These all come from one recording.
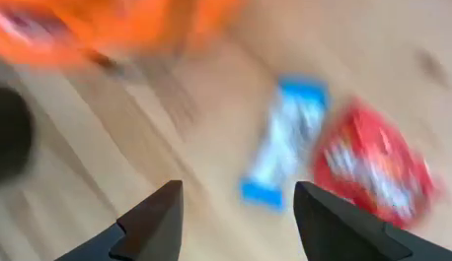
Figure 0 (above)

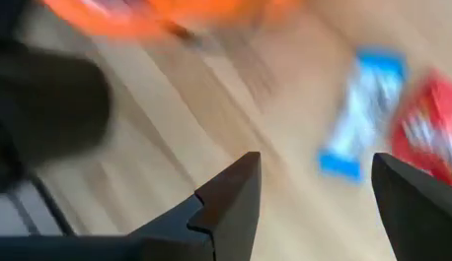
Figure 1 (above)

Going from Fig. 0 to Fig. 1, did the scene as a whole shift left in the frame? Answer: no
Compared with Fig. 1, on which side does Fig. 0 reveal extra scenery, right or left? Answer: right
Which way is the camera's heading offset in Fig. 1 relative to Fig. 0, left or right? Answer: left
